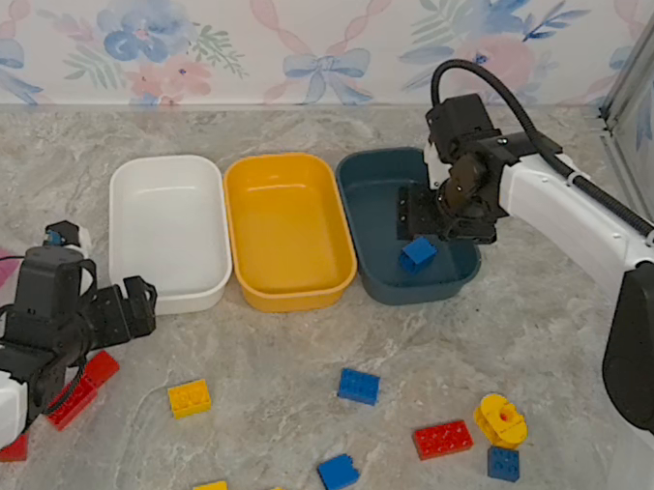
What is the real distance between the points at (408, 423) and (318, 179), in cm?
36.6
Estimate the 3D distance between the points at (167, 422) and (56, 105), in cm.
60.4
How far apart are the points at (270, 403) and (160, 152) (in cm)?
45.6
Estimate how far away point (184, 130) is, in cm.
120.7
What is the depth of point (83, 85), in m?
1.23
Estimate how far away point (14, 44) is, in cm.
116.8
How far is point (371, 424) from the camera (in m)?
0.89
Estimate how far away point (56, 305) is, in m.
0.69
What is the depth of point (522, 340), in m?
0.97
